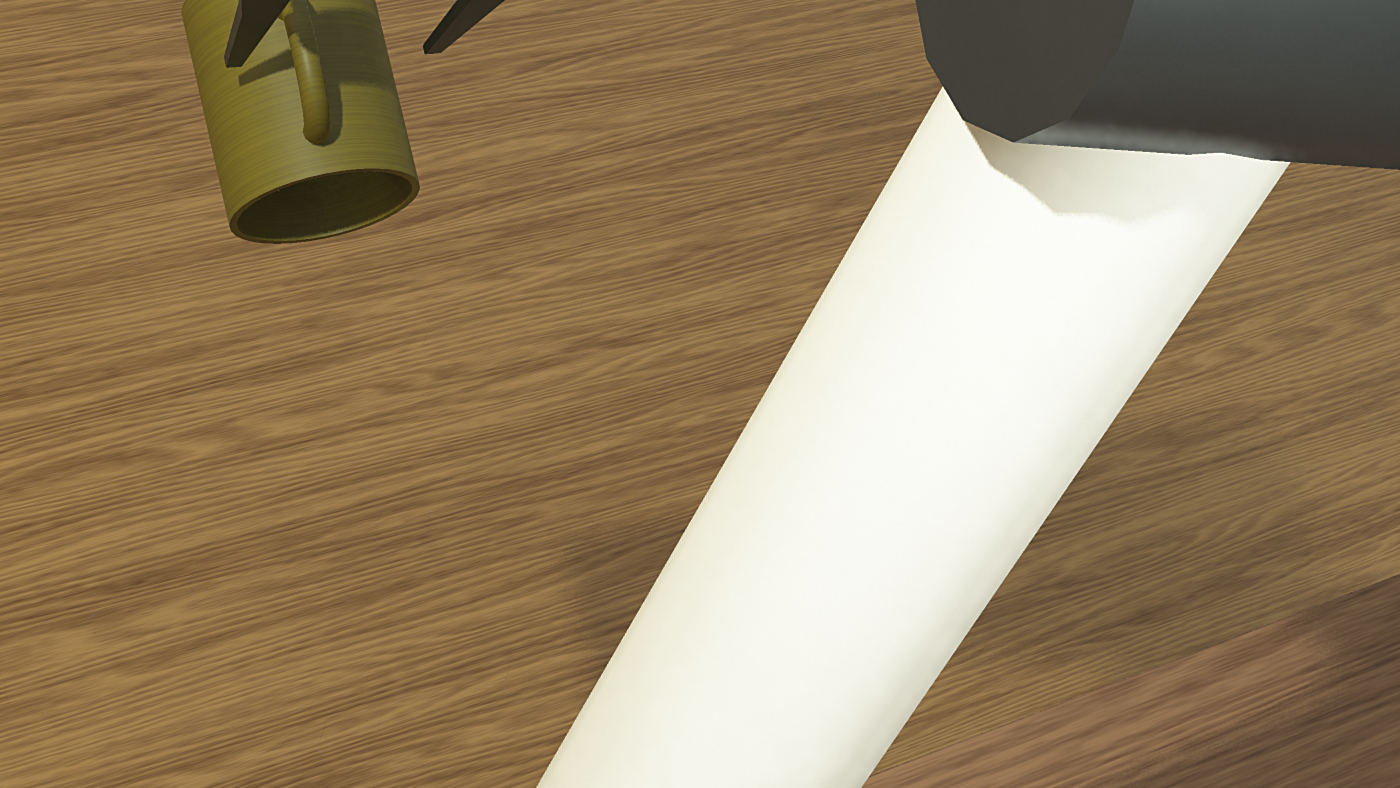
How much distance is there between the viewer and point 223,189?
4.572 feet

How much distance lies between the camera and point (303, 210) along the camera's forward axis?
4.714 ft

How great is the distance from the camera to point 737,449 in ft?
3.265

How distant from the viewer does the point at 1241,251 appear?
11.356 feet

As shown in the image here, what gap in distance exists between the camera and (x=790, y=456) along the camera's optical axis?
37.62 inches

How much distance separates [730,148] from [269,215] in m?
1.899

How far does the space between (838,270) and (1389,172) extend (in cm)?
280.5

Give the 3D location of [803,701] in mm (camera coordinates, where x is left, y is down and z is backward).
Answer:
(-28, 84, -996)

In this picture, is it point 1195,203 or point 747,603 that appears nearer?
point 1195,203

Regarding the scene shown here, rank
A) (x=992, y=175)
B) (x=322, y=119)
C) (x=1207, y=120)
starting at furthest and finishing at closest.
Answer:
(x=322, y=119) > (x=992, y=175) > (x=1207, y=120)

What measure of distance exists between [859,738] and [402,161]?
17.58 inches

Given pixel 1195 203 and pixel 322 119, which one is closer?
pixel 1195 203

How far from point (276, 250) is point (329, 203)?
1547 millimetres

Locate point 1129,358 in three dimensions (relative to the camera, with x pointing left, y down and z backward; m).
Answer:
(-0.107, -0.009, -0.906)

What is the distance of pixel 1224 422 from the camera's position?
10.589 feet

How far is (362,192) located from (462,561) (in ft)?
4.360

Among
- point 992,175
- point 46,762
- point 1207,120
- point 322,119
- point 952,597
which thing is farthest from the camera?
point 46,762

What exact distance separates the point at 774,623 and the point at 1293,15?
255mm

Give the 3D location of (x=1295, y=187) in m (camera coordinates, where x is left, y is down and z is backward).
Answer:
(-0.585, -0.203, -3.588)

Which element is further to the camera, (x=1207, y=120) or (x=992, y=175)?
(x=992, y=175)

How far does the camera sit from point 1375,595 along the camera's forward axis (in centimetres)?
167.7

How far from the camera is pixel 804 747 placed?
101.0 cm

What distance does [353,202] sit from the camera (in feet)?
4.716
